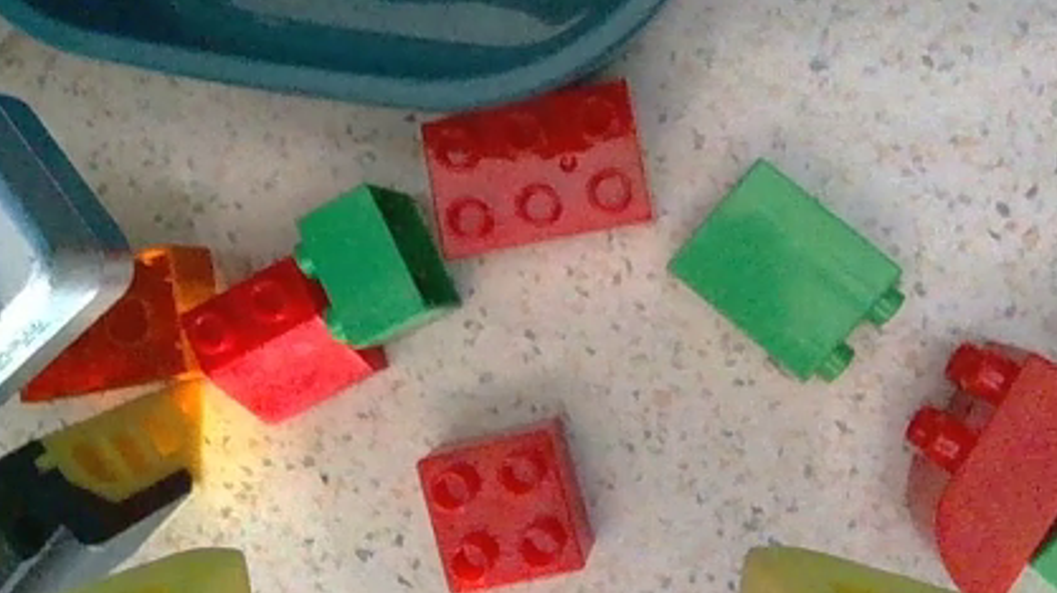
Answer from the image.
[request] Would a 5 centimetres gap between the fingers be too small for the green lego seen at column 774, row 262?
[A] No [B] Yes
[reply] [A]
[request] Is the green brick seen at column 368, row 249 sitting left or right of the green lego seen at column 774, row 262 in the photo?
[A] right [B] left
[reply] [B]
